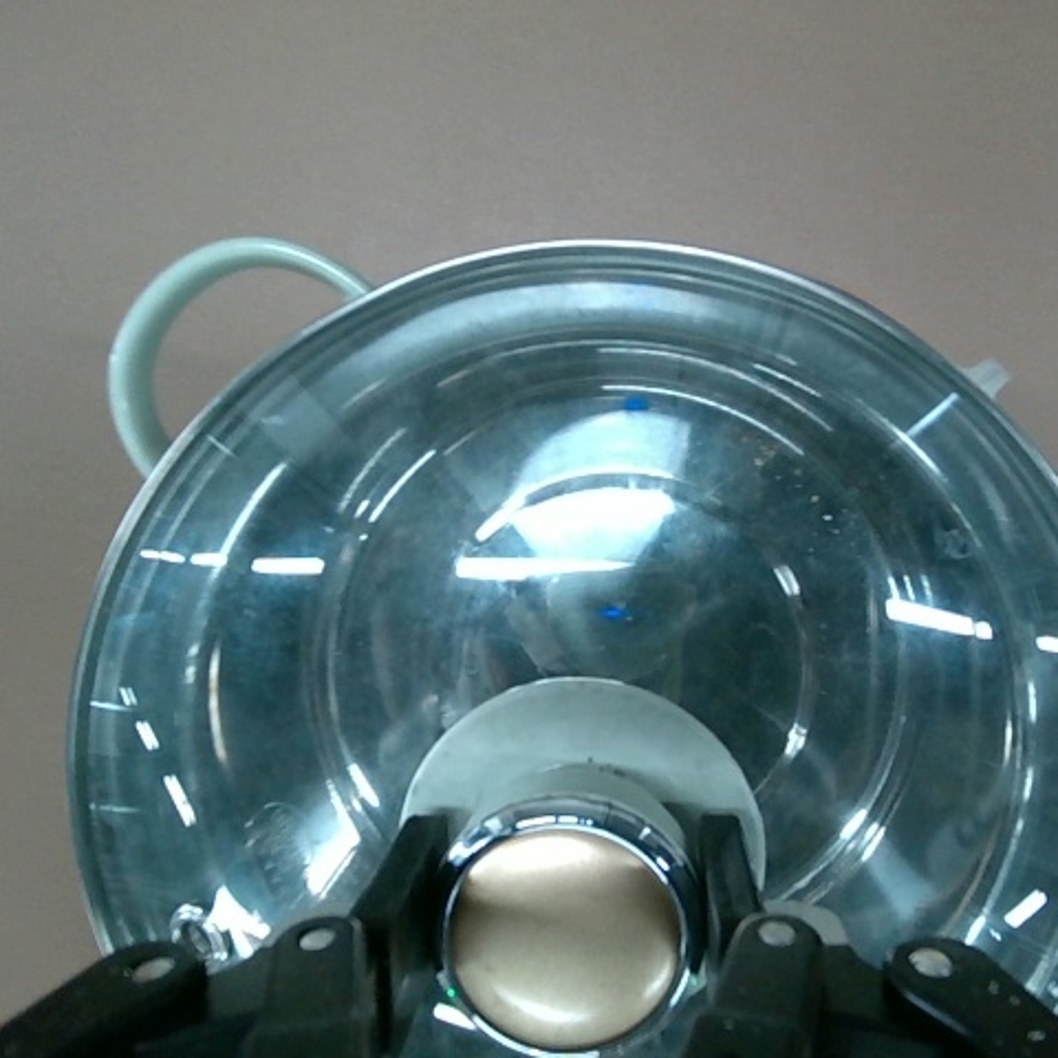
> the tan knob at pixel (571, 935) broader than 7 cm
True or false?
False
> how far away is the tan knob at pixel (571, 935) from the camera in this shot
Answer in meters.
~0.137 m
